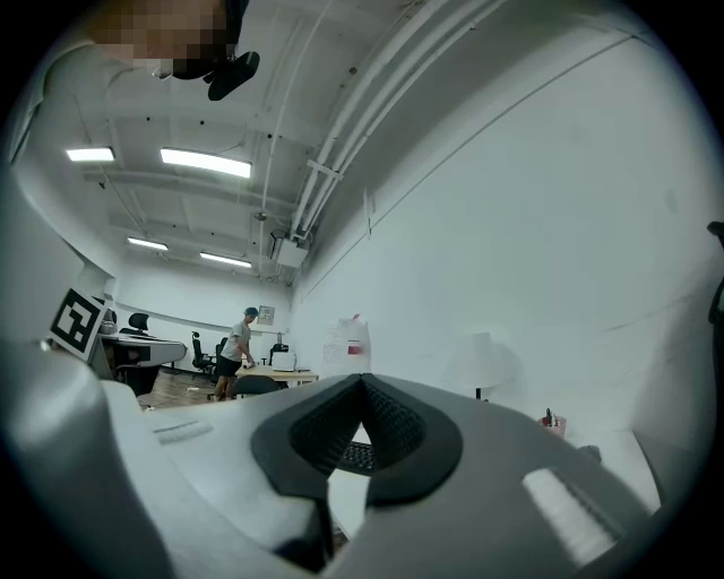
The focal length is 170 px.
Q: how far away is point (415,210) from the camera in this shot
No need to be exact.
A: Approximately 106 cm
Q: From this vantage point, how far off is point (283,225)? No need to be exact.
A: Approximately 299 cm
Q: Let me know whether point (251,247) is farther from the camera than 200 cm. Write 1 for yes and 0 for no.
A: 1
